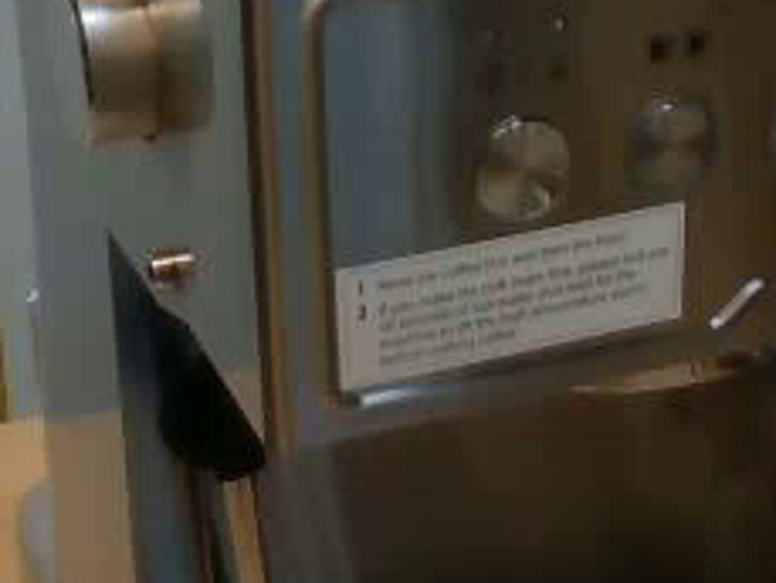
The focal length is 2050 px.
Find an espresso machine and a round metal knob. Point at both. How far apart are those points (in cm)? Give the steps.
Espresso machine: at (645, 69), depth ~ 35.3 cm
Round metal knob: at (526, 154), depth ~ 35.2 cm
Gap in the image plane ~ 2.5 cm
Depth gap = 35.3 - 35.2 = 0.1 cm
Total distance = sqrt(gap in the image plane**2 + depth gap**2) = sqrt(2.5**2 + 0.1**2) = 2.5 cm
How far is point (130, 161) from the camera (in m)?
0.444
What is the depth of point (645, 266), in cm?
37.1
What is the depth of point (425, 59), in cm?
33.7
